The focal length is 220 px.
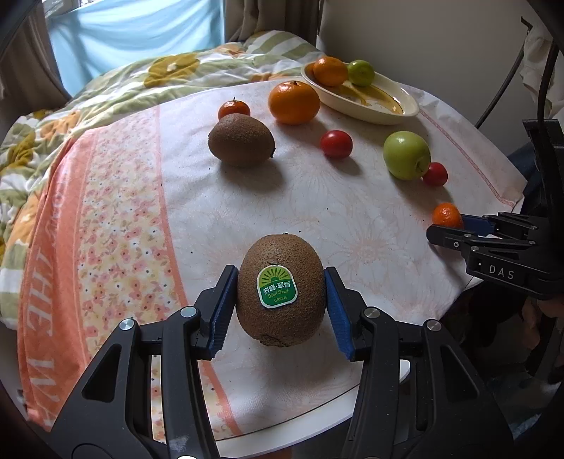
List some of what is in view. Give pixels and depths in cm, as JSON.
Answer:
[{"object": "small red tomato", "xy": [336, 144], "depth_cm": 20.1}, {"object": "floral cloth", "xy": [197, 212], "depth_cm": 17.2}, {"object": "large orange", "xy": [293, 102], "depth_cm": 21.2}, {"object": "flowered quilt", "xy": [116, 88], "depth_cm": 62.9}, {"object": "little tangerine", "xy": [233, 108], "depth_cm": 21.3}, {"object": "stickered kiwi", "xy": [281, 295], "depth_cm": 9.2}]

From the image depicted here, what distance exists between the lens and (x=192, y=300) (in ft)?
0.438

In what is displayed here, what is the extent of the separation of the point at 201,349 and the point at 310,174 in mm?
175

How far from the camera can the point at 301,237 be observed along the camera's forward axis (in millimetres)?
168

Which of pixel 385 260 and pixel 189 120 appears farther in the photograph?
pixel 189 120

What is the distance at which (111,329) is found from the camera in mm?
109

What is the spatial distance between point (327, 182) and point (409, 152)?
89mm

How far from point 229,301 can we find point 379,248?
12.9 cm

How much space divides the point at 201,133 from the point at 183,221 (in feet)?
0.387

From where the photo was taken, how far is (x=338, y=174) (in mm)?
207

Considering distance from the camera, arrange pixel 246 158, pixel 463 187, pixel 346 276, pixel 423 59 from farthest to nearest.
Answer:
pixel 423 59, pixel 463 187, pixel 246 158, pixel 346 276

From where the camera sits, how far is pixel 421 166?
0.184 m

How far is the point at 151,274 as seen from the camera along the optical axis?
0.139 m

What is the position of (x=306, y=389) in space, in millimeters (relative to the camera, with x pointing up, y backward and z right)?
(-112, -105, 17)

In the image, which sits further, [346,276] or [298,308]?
[346,276]

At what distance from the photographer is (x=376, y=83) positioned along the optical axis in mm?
331

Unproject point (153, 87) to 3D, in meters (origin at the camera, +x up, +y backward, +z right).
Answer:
(0.510, -0.636, -0.505)

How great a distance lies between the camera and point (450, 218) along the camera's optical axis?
0.156 metres
